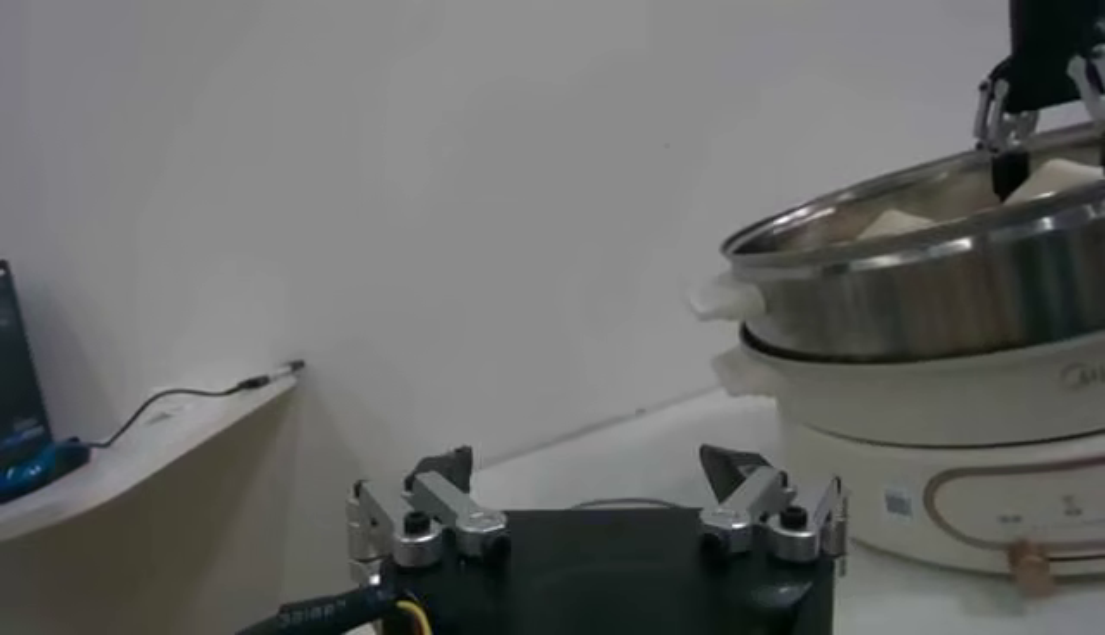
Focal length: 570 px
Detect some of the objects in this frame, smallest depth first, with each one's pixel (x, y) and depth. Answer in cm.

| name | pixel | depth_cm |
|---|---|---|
| stainless steel steamer pot | [988, 275] | 27.2 |
| white electric cooker | [995, 463] | 29.4 |
| black monitor | [25, 430] | 70.5 |

